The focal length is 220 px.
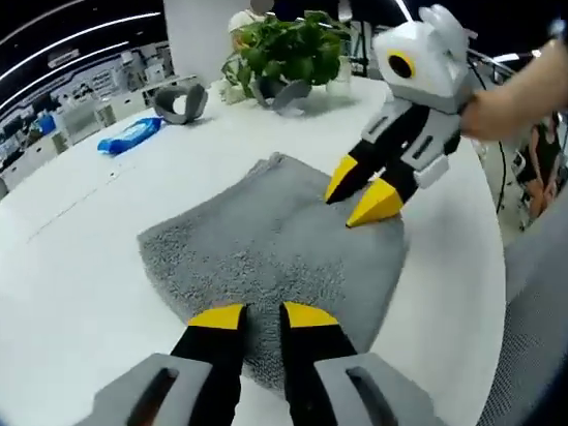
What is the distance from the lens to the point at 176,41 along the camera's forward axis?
252.4 centimetres

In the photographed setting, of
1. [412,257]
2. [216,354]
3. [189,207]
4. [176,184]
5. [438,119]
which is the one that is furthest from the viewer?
[176,184]

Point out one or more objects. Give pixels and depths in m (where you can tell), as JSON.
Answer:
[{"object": "white round table", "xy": [52, 253]}, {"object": "potted plant", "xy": [285, 53], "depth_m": 0.463}, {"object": "mesh chair", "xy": [554, 295]}, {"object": "blue packet", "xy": [126, 137], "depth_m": 0.397}, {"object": "grey towel", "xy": [269, 243], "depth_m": 0.150}]

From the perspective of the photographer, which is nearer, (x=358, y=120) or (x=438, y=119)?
(x=438, y=119)

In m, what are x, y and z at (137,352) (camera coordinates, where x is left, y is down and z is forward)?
(0.105, 0.104, 0.109)

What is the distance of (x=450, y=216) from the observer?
22.5cm

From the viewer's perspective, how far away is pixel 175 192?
0.260 meters

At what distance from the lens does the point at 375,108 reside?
62.2cm

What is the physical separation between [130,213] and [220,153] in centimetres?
17.8

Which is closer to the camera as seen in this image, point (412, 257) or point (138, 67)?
point (412, 257)

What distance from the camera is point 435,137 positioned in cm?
13.3

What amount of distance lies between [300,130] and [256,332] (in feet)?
1.300

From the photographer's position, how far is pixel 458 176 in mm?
305

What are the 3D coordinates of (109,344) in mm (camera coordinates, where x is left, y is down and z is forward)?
(134, 106, 106)

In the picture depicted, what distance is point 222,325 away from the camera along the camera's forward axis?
0.084 meters

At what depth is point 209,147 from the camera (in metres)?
0.369

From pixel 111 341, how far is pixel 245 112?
579mm

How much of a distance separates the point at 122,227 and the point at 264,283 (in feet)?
0.642
